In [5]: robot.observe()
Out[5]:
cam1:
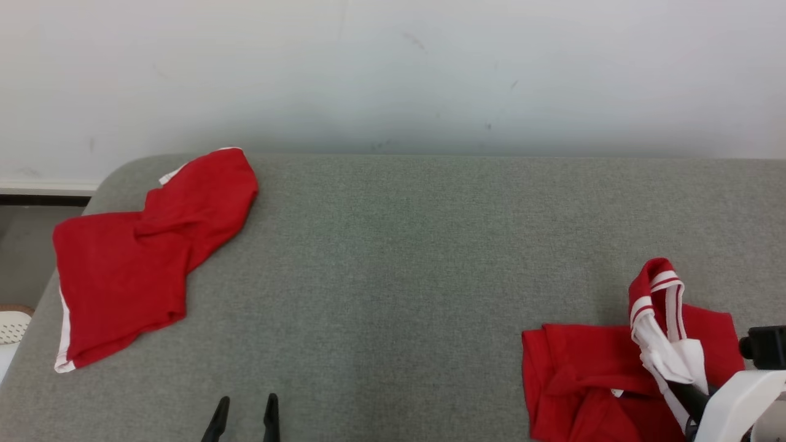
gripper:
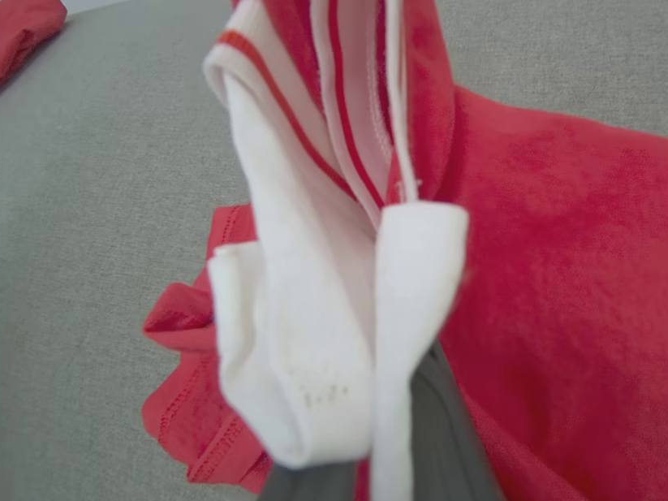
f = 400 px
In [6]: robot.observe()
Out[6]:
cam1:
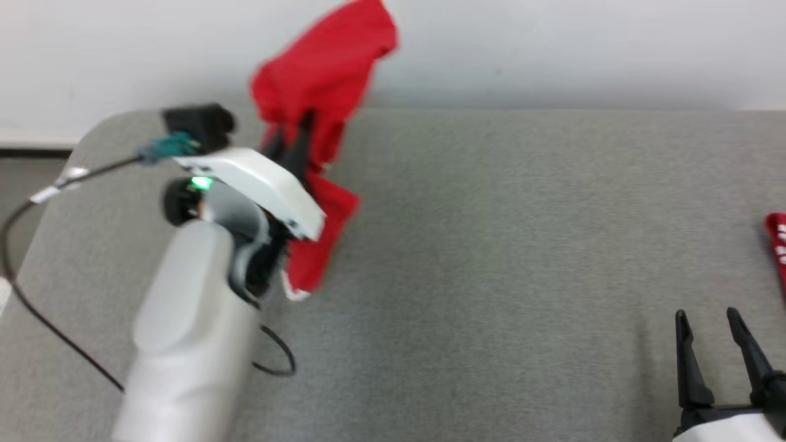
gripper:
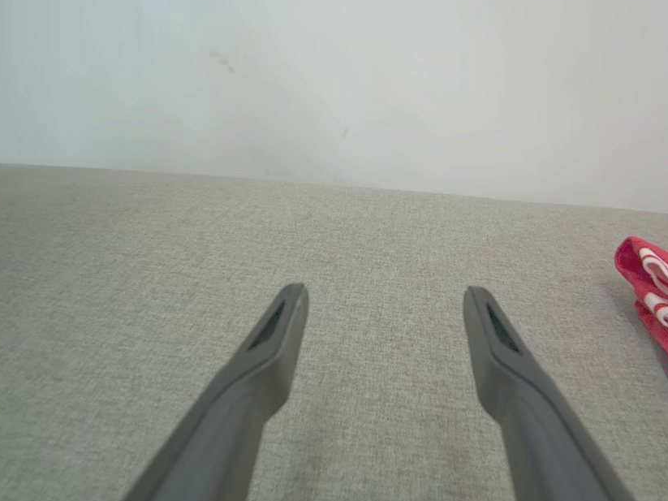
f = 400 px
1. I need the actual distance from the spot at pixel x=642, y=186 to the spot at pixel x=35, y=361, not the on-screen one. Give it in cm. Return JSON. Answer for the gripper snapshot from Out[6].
{"result_cm": 65.5}
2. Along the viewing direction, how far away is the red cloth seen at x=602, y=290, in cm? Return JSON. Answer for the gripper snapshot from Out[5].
{"result_cm": 13.4}
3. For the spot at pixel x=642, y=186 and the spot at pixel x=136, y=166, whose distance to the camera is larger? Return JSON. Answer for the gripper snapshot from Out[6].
{"result": "spot at pixel x=136, y=166"}
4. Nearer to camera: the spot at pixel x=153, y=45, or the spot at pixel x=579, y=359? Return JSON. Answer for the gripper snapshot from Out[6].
{"result": "spot at pixel x=579, y=359"}
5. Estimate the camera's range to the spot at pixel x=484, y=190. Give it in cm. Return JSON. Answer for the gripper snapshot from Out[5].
{"result_cm": 16.3}
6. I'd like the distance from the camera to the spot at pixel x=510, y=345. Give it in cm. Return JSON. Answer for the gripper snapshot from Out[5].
{"result_cm": 14.4}
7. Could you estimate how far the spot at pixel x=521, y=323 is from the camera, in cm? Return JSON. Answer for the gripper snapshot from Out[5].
{"result_cm": 14.4}
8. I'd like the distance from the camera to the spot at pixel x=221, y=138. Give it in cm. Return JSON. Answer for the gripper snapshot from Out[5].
{"result_cm": 25.3}
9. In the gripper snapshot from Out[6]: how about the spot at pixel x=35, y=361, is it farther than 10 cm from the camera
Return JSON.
{"result": true}
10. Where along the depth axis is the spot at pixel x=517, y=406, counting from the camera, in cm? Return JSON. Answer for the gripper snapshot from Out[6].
{"result_cm": 7.0}
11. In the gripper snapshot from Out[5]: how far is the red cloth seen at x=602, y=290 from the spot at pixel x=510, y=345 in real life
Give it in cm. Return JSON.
{"result_cm": 3.9}
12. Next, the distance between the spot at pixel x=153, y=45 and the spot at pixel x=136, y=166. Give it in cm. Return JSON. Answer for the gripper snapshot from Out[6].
{"result_cm": 19.2}
